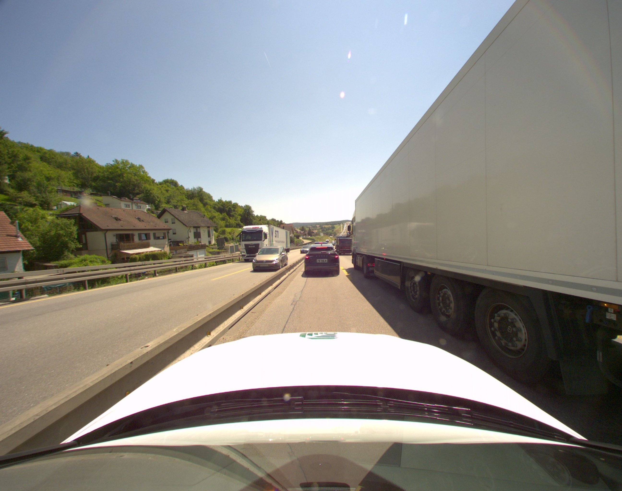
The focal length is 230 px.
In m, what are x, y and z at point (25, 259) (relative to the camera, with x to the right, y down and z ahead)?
(-34.08, 1.82, 27.31)

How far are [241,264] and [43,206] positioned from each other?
206 ft

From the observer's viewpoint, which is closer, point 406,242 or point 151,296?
point 406,242

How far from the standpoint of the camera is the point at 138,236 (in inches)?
1531

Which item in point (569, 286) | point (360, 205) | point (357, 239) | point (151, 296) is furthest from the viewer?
point (357, 239)

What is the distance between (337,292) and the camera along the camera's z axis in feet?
24.5

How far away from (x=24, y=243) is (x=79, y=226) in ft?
23.8

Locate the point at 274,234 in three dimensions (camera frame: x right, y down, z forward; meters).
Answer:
(-5.04, -1.20, 28.41)

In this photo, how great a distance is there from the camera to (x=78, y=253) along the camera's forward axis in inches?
1303

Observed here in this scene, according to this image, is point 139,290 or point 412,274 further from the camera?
point 139,290

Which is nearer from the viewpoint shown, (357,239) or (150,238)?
(357,239)

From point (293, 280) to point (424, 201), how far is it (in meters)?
7.12

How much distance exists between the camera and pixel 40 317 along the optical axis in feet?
17.4

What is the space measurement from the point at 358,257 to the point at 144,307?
10.00 m

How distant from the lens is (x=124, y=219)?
127ft

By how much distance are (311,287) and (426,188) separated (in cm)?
545

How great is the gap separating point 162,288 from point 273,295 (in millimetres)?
4884

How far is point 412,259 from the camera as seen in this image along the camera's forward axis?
5110 mm

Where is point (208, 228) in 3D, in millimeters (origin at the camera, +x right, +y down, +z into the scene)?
(-31899, -4732, 69496)

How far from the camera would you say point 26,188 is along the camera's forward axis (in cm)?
5261

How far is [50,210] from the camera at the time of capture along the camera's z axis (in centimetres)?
5254

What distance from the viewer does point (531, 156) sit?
2200 mm

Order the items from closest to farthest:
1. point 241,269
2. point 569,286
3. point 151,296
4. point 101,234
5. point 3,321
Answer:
point 569,286 < point 3,321 < point 151,296 < point 241,269 < point 101,234
